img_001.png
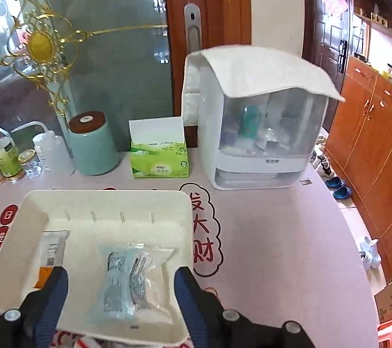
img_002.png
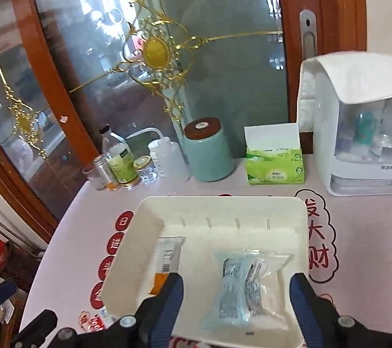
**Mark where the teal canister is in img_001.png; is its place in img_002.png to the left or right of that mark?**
right

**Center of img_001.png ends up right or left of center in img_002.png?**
right

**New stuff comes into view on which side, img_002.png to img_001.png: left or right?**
right

